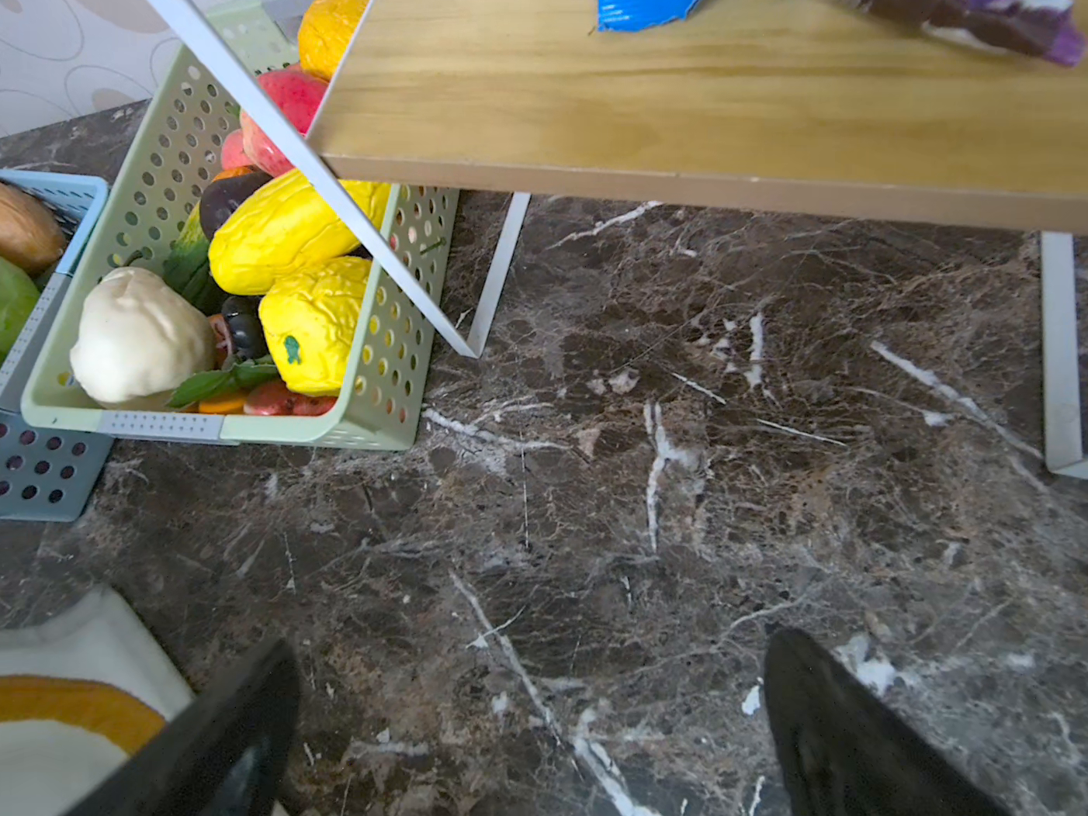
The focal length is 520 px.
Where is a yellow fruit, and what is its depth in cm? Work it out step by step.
Pixel: (313, 302)
Opposite edges: (293, 391), (320, 263)
Size in the image = sqrt((320 - 293)**2 + (391 - 263)**2) = 131 px
Real size ~ 6.3 cm
Distance = focal length * real size / size in the image = 520 * 6.3 / 131 = 25.0 cm
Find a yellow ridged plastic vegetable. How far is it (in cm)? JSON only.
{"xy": [282, 230], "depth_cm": 27.2}
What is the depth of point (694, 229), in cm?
30.9
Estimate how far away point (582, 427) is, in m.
0.285
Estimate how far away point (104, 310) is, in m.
0.277
